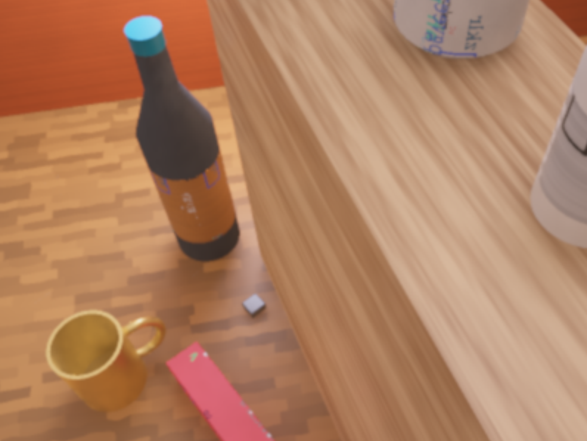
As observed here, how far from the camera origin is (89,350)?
0.67 m

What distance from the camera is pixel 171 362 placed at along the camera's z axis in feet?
2.09

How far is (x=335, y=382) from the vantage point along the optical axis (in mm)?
521

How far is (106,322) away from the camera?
0.64 metres

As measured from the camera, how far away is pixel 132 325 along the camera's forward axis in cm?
62.6

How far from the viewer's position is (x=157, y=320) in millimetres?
642

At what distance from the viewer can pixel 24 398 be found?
26.50 inches

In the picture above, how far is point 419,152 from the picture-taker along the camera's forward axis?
0.29 meters

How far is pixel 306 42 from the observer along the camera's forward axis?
13.43 inches
